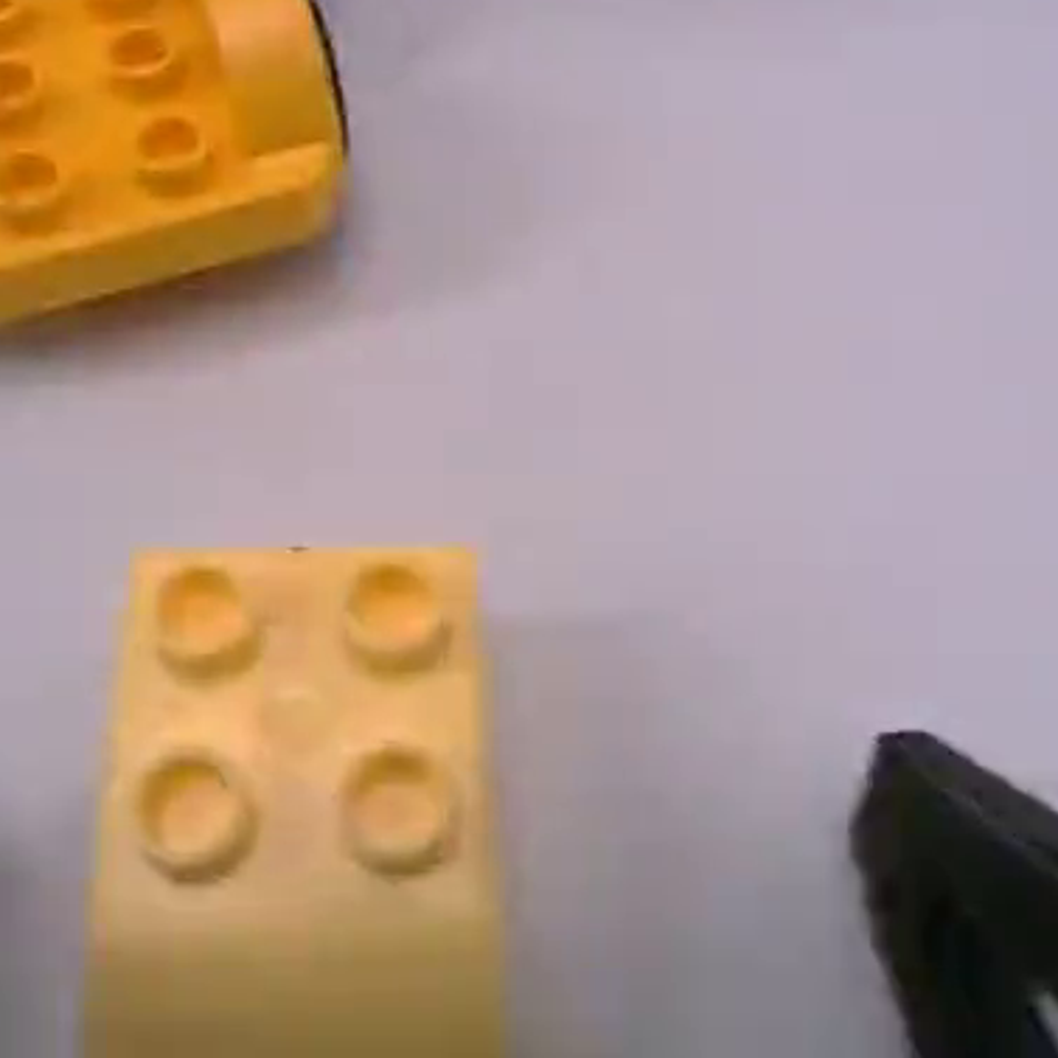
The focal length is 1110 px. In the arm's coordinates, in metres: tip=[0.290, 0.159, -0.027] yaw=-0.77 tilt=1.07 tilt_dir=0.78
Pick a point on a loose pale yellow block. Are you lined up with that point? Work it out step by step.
Loose pale yellow block: at (293, 809)
Where the gripper would land, going straight down: (409, 801)
Error right in the picture ≈ -0.009 m
Error up in the picture ≈ -0.005 m
Picture right, in the arm's axes = (cos(yaw), sin(yaw)) = (cos(-0.77), sin(-0.77)) = (0.718, -0.696)
Picture up, in the arm's axes = (-sin(yaw), cos(yaw)) = (0.696, 0.718)
Move = error right × picture right + error up × picture up = -0.009 × (0.718, -0.696) + (-0.005) × (0.696, 0.718) = (-0.010, 0.003) m
New position = tip + move = (0.290, 0.159) + (-0.010, 0.003) = (0.280, 0.162) m
Length of the move = √((-0.010)² + 0.003²) = 0.010 m
Lined up (within 0.02 m)? 0.010 < 0.02, so yes
